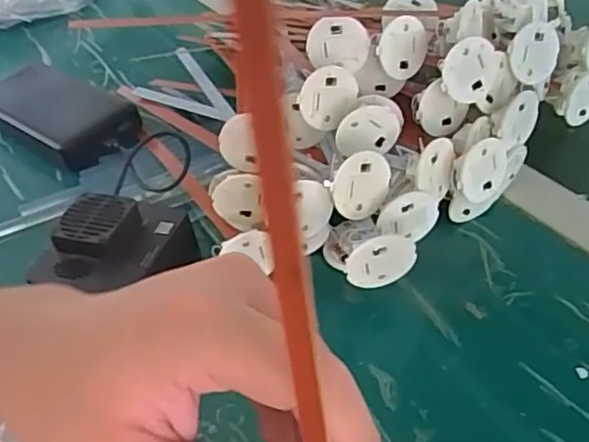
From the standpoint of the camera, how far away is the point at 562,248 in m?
0.38

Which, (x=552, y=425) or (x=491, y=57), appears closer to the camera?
(x=552, y=425)

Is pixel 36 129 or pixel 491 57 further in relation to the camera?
pixel 36 129

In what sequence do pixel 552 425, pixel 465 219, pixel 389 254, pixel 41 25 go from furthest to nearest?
1. pixel 41 25
2. pixel 465 219
3. pixel 389 254
4. pixel 552 425

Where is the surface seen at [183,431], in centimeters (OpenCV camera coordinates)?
(-3.4, 6.4, 19.7)

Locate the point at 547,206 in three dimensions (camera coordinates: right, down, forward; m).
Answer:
(0.171, -0.010, 0.420)

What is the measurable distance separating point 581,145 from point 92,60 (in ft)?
1.55

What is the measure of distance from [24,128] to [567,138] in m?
0.44

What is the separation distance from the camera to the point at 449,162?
36.7 cm

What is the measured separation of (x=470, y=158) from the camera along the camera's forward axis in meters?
0.35

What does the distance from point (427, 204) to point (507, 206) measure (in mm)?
92

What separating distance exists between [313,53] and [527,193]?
17.4cm

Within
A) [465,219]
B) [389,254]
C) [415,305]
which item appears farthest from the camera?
[465,219]

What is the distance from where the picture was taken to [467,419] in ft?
1.00

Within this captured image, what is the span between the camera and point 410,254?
0.34 metres

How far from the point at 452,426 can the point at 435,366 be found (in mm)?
35

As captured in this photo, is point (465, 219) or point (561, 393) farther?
point (465, 219)

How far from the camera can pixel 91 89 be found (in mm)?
558

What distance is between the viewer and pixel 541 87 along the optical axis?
16.34 inches

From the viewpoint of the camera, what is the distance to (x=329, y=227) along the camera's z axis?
38.6 centimetres

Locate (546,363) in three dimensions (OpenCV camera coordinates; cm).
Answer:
(13.0, 7.3, 32.3)

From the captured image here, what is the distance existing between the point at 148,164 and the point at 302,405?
1.164ft

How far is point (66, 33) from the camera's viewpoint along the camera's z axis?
737 mm
